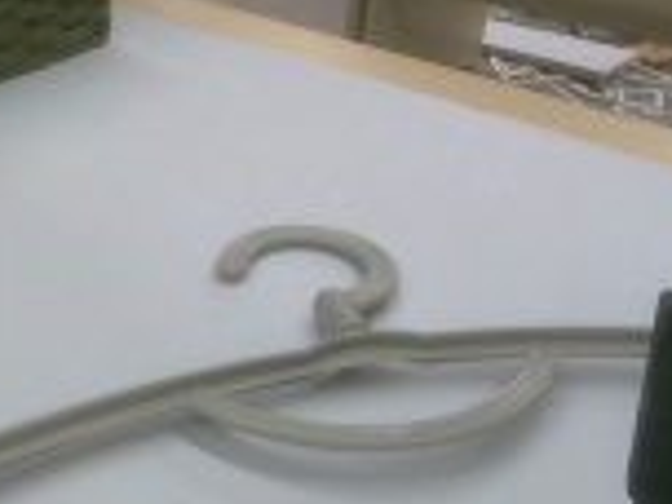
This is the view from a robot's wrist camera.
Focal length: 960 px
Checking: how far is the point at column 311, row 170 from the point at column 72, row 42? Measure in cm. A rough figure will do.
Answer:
18 cm.
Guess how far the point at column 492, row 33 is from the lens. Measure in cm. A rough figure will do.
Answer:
257 cm.
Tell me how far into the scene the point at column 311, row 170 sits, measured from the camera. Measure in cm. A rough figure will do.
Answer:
44 cm.
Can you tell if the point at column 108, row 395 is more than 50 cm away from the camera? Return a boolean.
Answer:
False
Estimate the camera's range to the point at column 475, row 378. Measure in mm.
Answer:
320 mm.
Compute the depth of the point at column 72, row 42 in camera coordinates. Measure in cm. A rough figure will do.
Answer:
52 cm.
